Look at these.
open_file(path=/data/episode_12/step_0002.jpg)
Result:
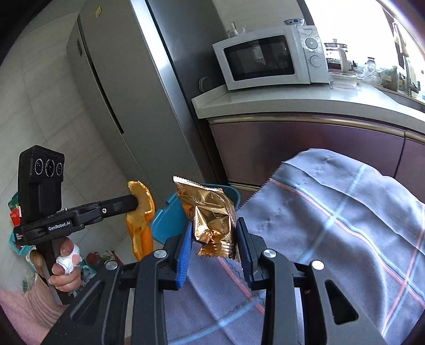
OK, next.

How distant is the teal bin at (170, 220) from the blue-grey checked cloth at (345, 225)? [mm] 385
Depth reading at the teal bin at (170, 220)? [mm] 412
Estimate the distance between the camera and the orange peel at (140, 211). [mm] 169
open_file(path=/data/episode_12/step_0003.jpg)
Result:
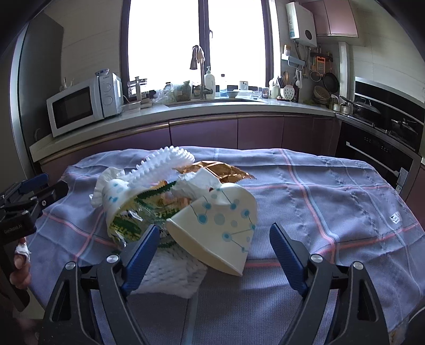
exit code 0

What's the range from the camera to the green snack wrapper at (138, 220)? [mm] 153
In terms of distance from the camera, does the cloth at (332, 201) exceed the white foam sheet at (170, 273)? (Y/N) Y.
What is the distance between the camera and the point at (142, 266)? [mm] 77
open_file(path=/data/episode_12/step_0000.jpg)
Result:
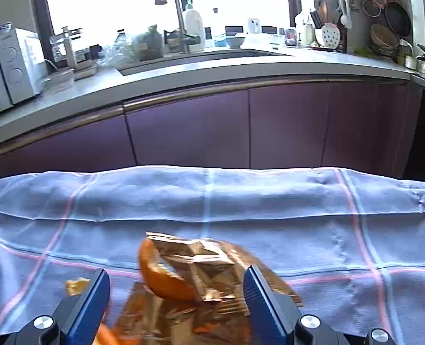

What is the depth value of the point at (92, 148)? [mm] 569
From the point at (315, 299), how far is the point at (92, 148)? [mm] 566
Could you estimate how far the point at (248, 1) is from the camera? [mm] 1200
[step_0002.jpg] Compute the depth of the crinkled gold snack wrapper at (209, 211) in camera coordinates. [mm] 117
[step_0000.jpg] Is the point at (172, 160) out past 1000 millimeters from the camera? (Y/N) N.
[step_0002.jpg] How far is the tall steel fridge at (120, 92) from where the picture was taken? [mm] 578
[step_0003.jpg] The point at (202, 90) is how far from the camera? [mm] 1041
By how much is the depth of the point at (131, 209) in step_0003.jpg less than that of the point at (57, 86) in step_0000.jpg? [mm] 530
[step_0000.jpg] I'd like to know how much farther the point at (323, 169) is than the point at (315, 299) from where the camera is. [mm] 130
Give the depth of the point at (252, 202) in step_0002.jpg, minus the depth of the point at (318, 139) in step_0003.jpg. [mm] -838
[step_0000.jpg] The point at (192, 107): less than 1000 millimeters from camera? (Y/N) Y.
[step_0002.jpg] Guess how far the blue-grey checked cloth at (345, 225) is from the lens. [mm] 152
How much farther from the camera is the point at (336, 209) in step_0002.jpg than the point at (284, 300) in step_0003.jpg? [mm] 60
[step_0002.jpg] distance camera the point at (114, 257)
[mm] 1143
